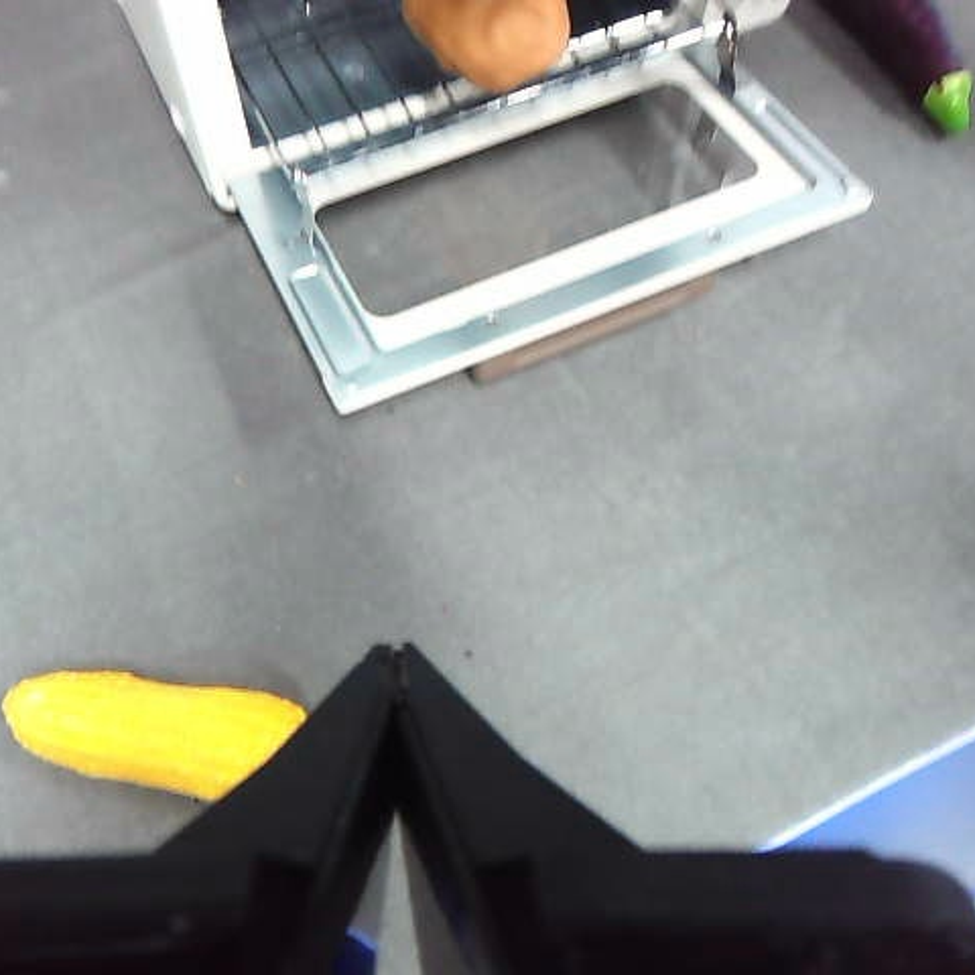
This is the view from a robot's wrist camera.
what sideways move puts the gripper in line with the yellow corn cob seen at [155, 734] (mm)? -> left: 95 mm
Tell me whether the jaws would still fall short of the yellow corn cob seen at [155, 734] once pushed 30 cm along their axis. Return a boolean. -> false
